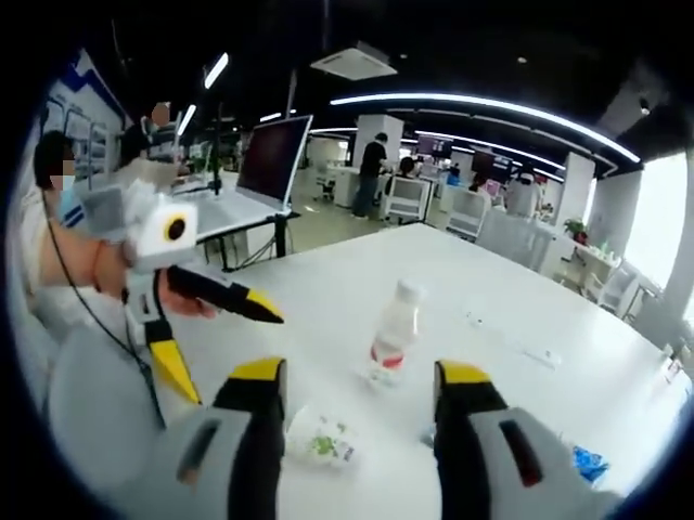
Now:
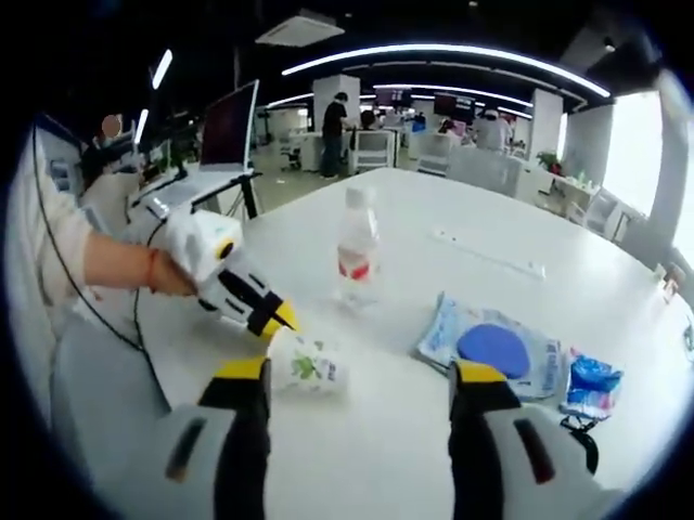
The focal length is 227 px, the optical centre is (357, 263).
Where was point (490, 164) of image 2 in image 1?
[519, 230]
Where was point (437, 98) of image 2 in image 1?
[477, 154]
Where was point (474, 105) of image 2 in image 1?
[511, 165]
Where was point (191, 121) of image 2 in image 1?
[235, 128]
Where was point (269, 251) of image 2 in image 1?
[295, 302]
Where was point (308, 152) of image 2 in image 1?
[343, 186]
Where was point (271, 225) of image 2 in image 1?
[300, 270]
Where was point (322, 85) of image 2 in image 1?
[366, 121]
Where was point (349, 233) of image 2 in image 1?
[390, 322]
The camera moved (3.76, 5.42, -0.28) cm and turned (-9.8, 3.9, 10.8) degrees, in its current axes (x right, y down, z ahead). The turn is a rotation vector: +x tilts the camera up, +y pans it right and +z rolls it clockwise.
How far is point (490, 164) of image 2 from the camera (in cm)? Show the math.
In image 1: (519, 230)
Lens distortion: too large to triangulate
Depth by eye ≈ 105.5 cm
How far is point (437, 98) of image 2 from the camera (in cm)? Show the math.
In image 1: (477, 154)
Lens distortion: too large to triangulate
Depth by eye ≈ 248.8 cm
